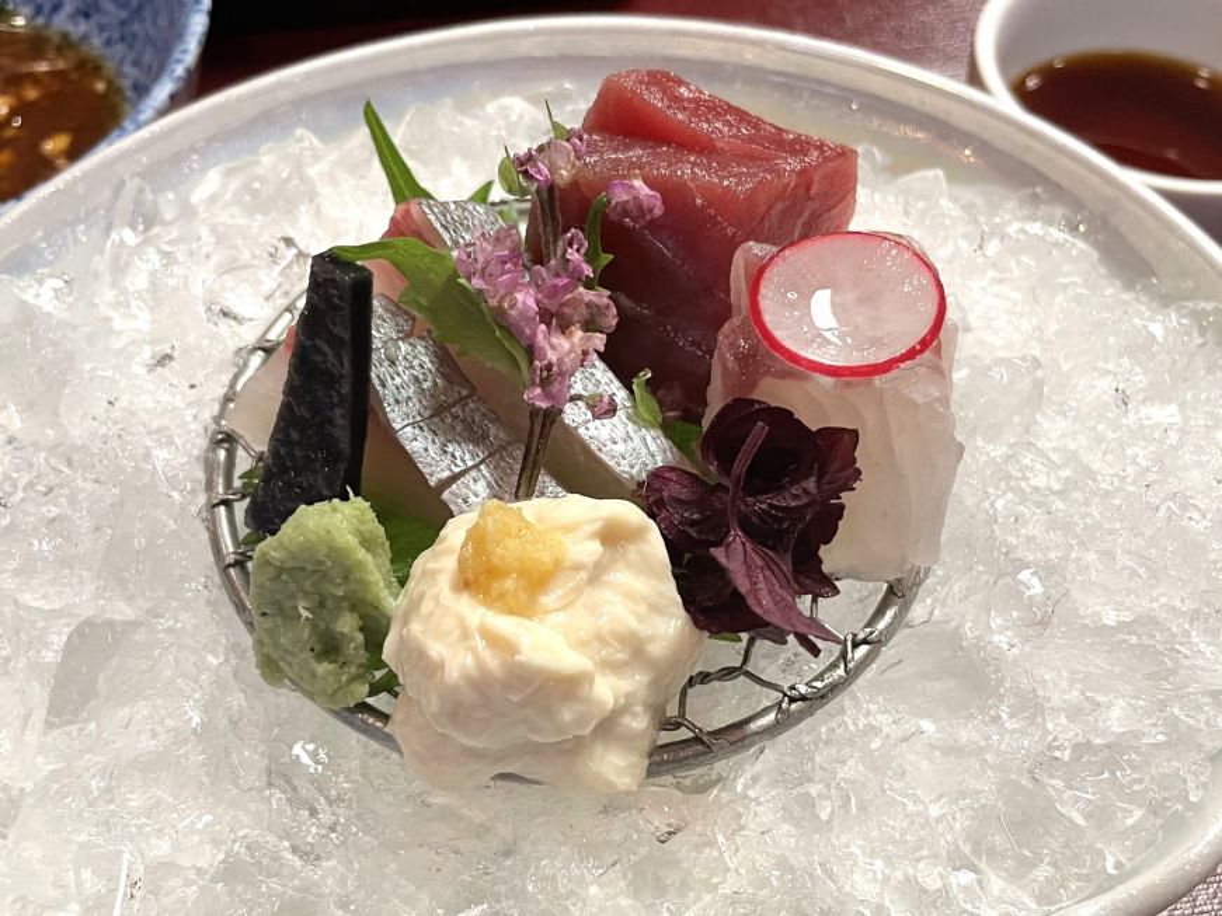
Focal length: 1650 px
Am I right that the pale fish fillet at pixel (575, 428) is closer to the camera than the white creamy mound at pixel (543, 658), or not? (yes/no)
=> no
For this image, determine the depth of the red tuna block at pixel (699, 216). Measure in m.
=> 0.253 metres
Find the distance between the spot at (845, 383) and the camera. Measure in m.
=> 0.233 metres
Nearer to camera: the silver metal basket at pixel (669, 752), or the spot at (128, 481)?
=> the silver metal basket at pixel (669, 752)
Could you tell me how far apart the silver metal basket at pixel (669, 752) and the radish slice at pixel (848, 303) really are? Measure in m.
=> 0.069 metres
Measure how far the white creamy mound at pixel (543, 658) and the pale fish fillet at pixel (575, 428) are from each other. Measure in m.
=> 0.046 metres
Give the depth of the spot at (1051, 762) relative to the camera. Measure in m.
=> 0.239 metres
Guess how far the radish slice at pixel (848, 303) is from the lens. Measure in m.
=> 0.237 metres
